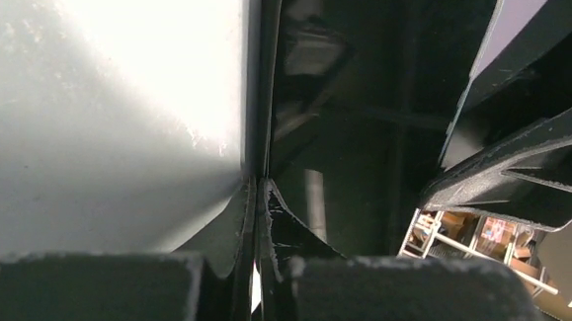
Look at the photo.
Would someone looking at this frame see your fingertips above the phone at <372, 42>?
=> no
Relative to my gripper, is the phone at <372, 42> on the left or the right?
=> right
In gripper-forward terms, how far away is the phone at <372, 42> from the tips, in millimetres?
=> about 26 mm
